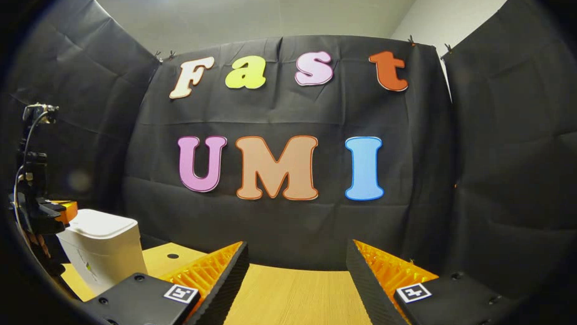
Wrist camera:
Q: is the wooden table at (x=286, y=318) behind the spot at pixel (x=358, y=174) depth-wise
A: no
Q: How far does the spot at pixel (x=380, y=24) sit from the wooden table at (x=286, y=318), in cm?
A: I get 287.7 centimeters.
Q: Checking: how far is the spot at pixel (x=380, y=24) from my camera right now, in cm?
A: Somewhere near 172.1 centimeters.
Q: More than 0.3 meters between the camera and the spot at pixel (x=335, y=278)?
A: yes
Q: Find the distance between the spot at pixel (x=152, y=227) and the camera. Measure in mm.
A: Roughly 993 millimeters.
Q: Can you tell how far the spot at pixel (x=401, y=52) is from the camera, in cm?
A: 91.8 centimeters, roughly.
